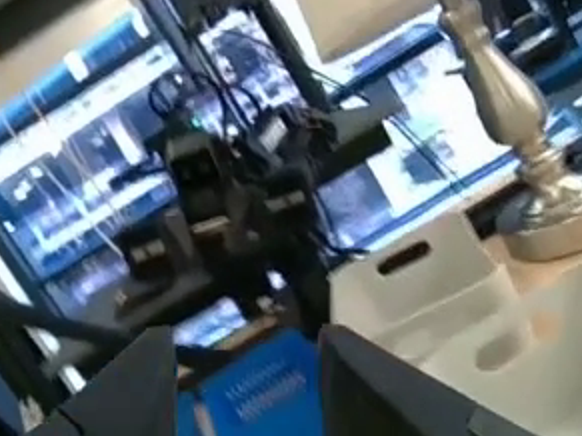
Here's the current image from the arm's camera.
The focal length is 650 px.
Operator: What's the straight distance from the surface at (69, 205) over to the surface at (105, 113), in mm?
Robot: That's roughly 529 millimeters.
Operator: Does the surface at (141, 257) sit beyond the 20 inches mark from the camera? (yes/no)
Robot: Yes.
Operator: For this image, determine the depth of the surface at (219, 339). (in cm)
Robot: Estimated at 82 centimeters.
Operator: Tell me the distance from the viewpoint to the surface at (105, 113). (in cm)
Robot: About 327 centimeters.
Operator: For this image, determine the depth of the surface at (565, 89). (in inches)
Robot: Roughly 111 inches.
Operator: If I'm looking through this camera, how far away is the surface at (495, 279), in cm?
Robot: The surface at (495, 279) sits about 49 centimeters away.
